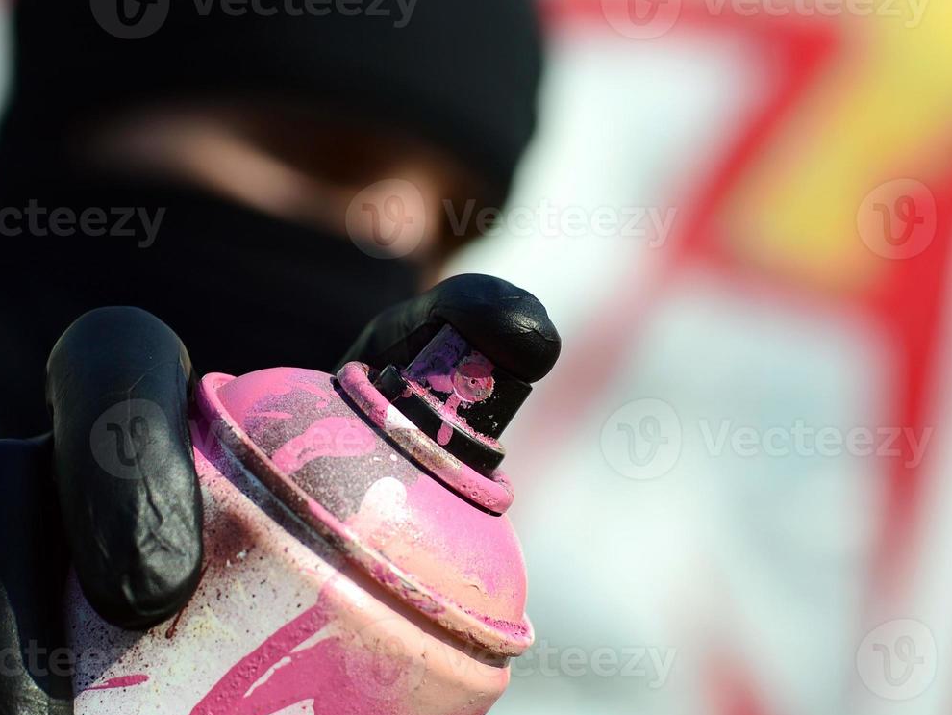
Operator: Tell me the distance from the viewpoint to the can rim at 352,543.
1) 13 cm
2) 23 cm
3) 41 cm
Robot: 2) 23 cm
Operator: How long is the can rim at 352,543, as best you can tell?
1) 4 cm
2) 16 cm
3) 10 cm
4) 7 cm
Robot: 4) 7 cm
